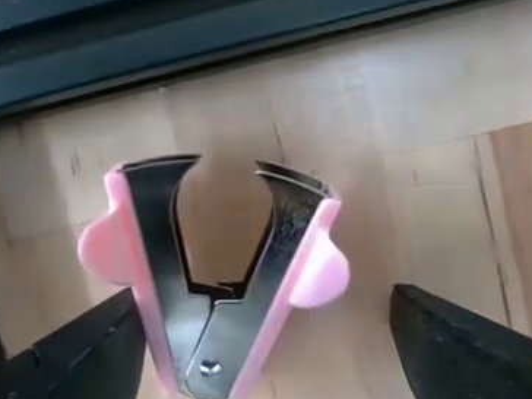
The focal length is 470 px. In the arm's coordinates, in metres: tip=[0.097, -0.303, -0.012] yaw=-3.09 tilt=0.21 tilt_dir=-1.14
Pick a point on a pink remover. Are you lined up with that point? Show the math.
Pink remover: at (217, 288)
Going straight down, the gripper lands at: (278, 302)
Offset right in the picture ≈ -0.013 m
Offset up in the picture ≈ 0.008 m
Picture right, in the arm's axes = (cos(yaw), sin(yaw)) = (cos(-3.09), sin(-3.09)) = (-0.999, -0.052)
Picture up, in the arm's axes = (-sin(yaw), cos(yaw)) = (0.052, -0.999)
Move = offset right × picture right + offset up × picture up = -0.013 × (-0.999, -0.052) + 0.008 × (0.052, -0.999) = (0.013, -0.007) m
New position = tip + move = (0.097, -0.303) + (0.013, -0.007) = (0.110, -0.310) m
Length of the move = √(0.013² + (-0.007)²) = 0.015 m
Lined up (within 0.02 m)? 0.015 < 0.02, so yes
